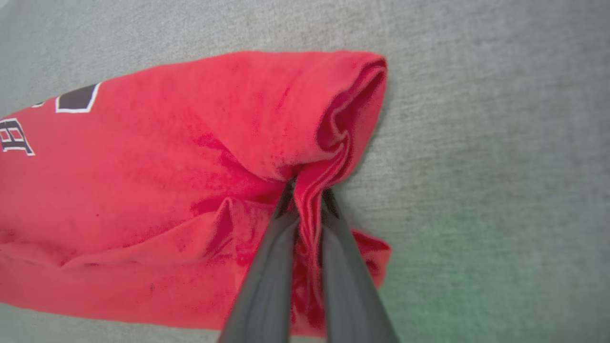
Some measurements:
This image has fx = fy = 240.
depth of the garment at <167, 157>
The z-distance from the camera to the garment at <167, 157> is 0.109 meters.
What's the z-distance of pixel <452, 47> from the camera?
The image puts pixel <452, 47> at a depth of 0.083 meters.
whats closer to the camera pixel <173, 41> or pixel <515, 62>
Of pixel <173, 41> and pixel <515, 62>, the camera is closer to pixel <515, 62>.
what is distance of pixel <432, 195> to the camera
The estimated depth of pixel <432, 195> from the camera is 0.081 meters.
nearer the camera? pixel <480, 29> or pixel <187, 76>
Between pixel <480, 29> and pixel <187, 76>, the one more in the foreground is pixel <480, 29>.
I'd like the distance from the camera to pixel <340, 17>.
From where the picture was taken, pixel <340, 17> is about 0.097 meters away.
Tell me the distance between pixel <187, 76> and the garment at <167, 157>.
Straight-line distance, pixel <187, 76> to the garment at <167, 157>: 0.038 meters.
